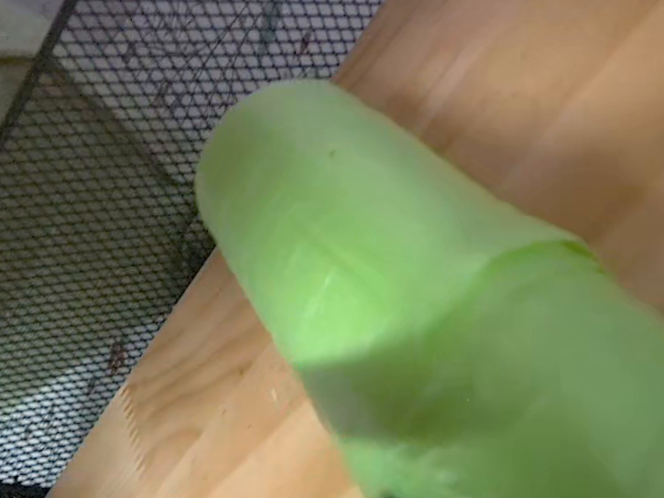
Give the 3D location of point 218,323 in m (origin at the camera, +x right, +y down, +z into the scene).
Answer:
(-0.040, 0.023, 0.208)

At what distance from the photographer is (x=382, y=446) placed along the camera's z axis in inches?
3.80

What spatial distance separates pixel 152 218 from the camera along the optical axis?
0.765 feet

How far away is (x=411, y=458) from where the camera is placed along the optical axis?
0.093 m

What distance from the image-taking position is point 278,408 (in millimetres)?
177

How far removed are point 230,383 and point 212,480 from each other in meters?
0.027

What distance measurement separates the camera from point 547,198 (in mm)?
137

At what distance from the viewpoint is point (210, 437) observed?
194 mm

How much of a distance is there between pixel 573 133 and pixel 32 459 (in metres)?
0.248

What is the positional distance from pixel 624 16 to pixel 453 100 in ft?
0.136

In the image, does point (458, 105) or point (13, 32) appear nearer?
point (458, 105)

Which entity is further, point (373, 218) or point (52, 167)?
point (52, 167)

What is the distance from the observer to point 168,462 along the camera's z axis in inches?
8.10

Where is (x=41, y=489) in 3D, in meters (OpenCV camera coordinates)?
(-0.127, 0.097, 0.262)

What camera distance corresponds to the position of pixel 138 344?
26.8 cm

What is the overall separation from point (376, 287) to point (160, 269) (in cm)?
16.6
